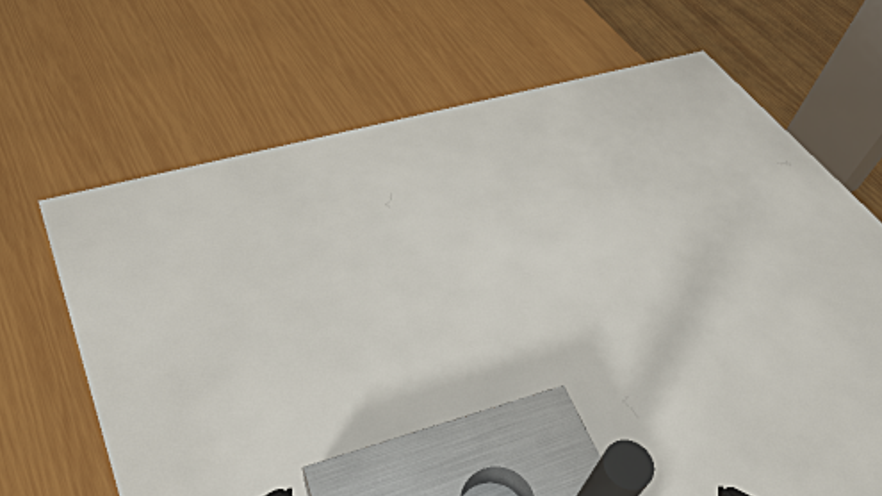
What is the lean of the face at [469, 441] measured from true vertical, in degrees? ~90°.
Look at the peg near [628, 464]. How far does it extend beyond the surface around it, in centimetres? ~5.5 centimetres.
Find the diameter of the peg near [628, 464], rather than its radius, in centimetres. ~1.5 centimetres.
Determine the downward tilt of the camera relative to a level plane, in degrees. ~50°.
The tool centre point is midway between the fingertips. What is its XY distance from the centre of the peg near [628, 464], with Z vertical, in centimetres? ~4.8 centimetres.
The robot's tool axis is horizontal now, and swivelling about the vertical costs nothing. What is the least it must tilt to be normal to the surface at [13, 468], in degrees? ~90°.
